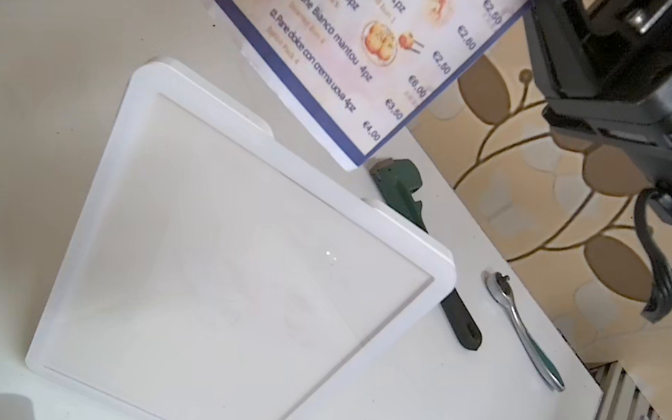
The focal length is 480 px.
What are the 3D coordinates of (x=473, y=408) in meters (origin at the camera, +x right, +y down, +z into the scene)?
(0.143, 0.195, 0.490)

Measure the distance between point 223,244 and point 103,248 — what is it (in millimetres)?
60

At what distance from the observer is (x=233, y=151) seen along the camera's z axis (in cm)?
20.2

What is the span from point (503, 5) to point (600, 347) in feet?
2.133

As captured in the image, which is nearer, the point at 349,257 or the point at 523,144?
the point at 349,257

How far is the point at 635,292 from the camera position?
652 mm

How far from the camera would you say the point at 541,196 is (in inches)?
26.83

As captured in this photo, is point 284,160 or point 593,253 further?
point 593,253

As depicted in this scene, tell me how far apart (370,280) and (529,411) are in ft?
1.320

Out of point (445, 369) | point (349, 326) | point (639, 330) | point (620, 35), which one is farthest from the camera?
point (639, 330)

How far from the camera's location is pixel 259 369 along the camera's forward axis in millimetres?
272

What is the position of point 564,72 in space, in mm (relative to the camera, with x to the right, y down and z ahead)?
(90, -50, 203)

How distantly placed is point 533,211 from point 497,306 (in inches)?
6.50

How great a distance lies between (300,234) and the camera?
22.3 centimetres

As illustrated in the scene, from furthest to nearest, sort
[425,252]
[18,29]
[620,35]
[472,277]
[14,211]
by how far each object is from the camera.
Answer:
[472,277], [18,29], [14,211], [425,252], [620,35]

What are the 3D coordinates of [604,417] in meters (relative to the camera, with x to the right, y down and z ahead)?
(0.336, 0.247, 0.601)

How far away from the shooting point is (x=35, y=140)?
369 millimetres

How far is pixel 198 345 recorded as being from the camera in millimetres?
264

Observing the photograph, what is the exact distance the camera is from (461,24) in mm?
192

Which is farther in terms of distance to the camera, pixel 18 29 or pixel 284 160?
pixel 18 29

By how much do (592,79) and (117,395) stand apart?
30.3 cm

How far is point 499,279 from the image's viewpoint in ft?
1.979

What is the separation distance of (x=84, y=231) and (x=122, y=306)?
4.7 cm
